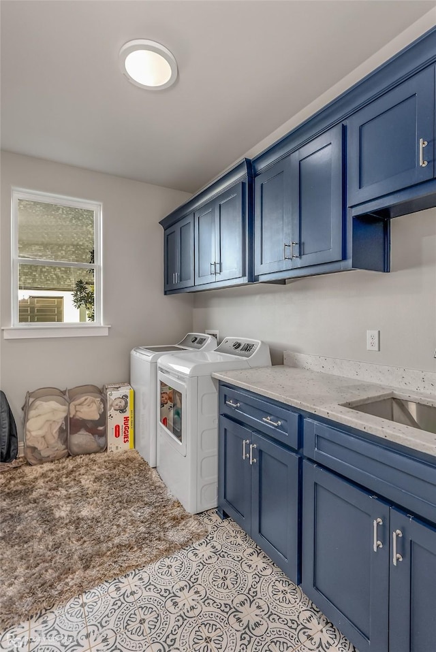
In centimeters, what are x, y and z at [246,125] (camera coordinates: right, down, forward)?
(21, -149, 244)

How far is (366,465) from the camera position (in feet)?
3.82

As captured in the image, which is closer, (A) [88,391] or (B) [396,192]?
(B) [396,192]

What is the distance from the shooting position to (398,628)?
3.48 feet

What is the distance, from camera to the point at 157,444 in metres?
2.70

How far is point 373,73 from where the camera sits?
141cm

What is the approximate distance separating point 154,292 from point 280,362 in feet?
5.62

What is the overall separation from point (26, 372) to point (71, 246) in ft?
4.17

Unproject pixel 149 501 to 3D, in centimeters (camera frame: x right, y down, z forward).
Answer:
(-47, 122, 228)

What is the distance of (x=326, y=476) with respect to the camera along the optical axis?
1321mm

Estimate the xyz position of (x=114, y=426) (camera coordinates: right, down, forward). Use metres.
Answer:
(-0.99, 0.96, 3.13)

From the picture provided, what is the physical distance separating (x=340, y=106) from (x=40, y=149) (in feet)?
8.08

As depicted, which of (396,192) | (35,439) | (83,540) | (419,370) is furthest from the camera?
(35,439)

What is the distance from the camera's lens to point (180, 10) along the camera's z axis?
60.1 inches

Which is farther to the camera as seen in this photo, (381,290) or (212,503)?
(212,503)

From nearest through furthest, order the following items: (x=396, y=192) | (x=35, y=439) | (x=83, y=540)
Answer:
(x=396, y=192)
(x=83, y=540)
(x=35, y=439)

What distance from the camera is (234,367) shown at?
2.27 metres

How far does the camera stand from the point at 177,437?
2289 millimetres

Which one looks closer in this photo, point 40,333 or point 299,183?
point 299,183

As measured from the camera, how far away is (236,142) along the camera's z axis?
8.77ft

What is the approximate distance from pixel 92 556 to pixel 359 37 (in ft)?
9.99

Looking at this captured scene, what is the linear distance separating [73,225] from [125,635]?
313 centimetres

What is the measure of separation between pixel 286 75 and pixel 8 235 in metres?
2.53
